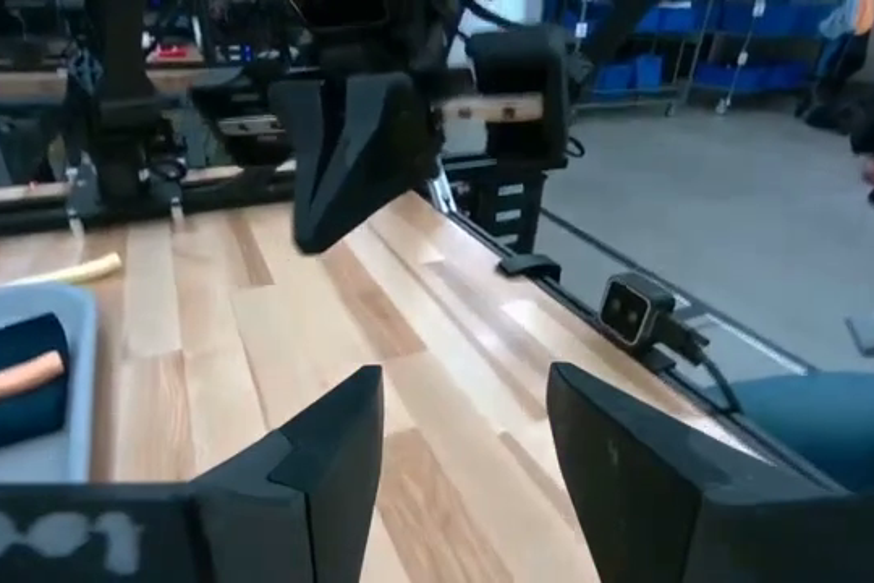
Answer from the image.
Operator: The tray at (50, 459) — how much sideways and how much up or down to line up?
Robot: Left by 230 mm / down by 138 mm
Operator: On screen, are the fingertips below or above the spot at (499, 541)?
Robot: Above
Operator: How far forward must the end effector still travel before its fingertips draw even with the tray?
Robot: Approx. 158 mm
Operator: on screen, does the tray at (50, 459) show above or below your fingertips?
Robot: Below
